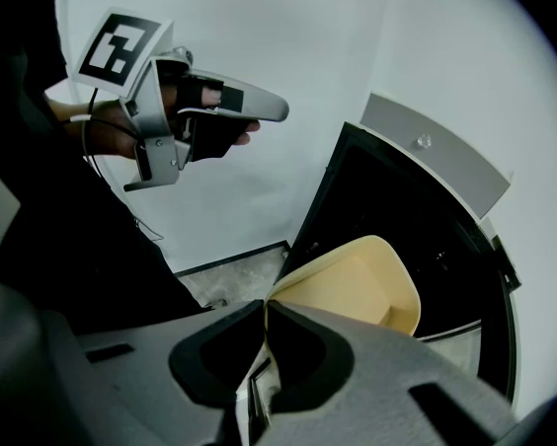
**Which one is closer up, the point at (225, 213) or the shallow tan container seen at (355, 280)? Use a full sentence.**
In this photo, of the point at (225, 213) and the shallow tan container seen at (355, 280), the one closer to the camera is the shallow tan container seen at (355, 280).

**Is the camera closer to the point at (248, 296) than to the point at (283, 151)? True or false?**
false

**the depth at the point at (235, 247)? Use a full sentence.**
The range from the camera to the point at (235, 247) is 100.0 centimetres.

**Can you tell how far the point at (279, 262) is from the camera? Use a full sentence.**
The distance from the camera to the point at (279, 262) is 119.4 centimetres.

**Guess how far the point at (298, 107) is from the lens. Use a full sentence.**
The point at (298, 107) appears at a camera distance of 50.1 centimetres.

**Quick sanity check: the point at (198, 204) more than 120 centimetres out from the camera? True or false?**
false

**What is the distance between the shallow tan container seen at (355, 280) and the point at (279, 262), measured point to point? Use a full sentence.**
The distance from the shallow tan container seen at (355, 280) to the point at (279, 262) is 106.2 centimetres.

